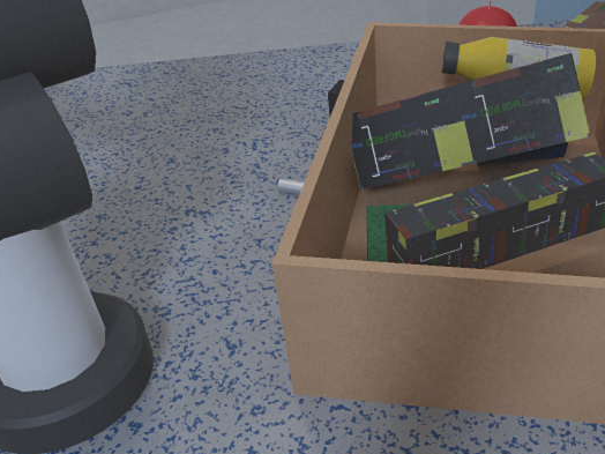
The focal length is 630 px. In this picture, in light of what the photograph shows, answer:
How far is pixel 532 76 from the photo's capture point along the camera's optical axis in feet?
1.57

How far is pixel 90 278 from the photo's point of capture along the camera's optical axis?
0.56 metres

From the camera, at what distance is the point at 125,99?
0.82 m

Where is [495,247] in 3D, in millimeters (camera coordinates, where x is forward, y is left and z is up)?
(440, -140, -15)

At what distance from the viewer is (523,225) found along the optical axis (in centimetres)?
43.7

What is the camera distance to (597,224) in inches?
18.14

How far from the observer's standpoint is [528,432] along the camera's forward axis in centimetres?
39.1

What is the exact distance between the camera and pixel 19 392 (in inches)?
16.62

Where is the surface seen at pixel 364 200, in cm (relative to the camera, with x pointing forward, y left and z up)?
(60.0, -6.0, 2.6)

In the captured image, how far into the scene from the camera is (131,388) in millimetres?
436

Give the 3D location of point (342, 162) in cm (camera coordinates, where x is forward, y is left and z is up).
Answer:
(51.3, -3.3, 5.3)

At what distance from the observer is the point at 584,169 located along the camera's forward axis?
448mm
